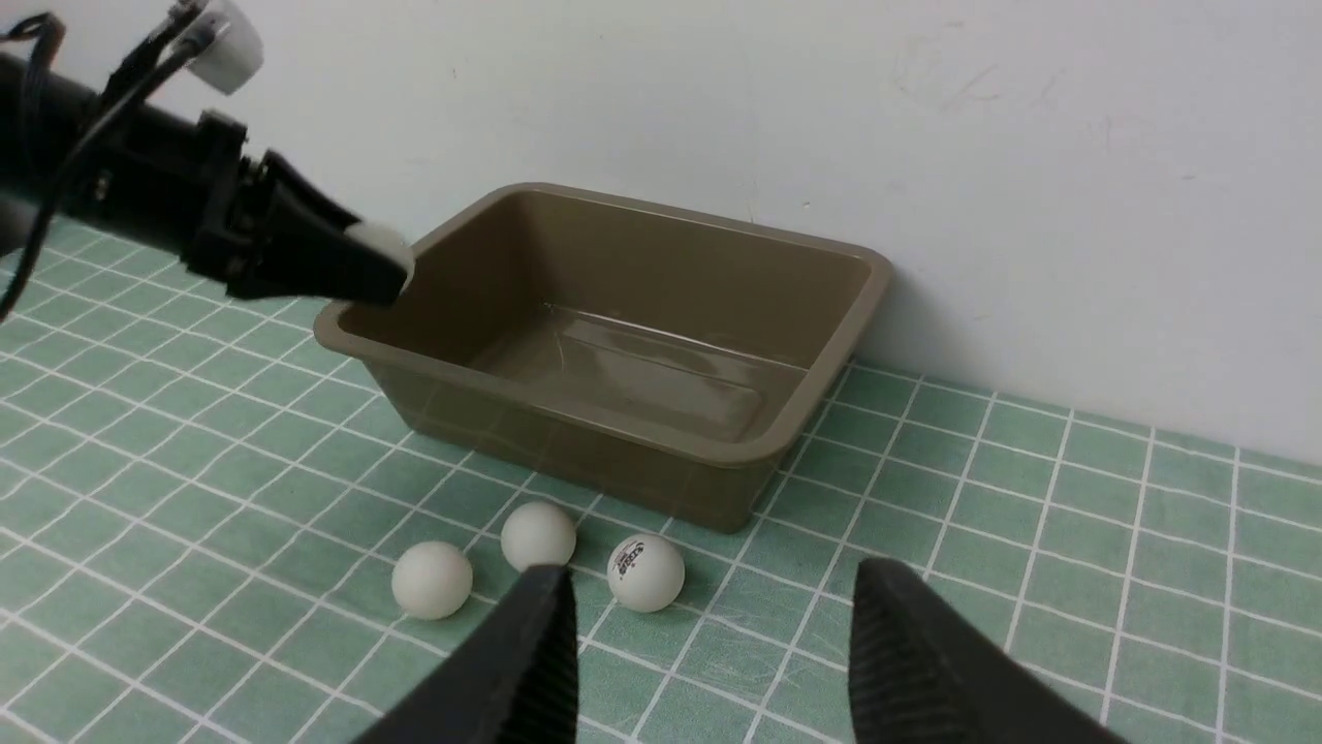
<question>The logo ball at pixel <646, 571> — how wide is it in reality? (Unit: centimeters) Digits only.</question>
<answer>4.1</answer>
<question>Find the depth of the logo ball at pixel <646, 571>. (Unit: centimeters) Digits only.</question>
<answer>47.8</answer>
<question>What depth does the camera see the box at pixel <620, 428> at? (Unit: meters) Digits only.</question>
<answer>0.482</answer>
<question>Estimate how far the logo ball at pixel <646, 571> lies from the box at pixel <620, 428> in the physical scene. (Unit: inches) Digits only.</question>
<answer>2.9</answer>
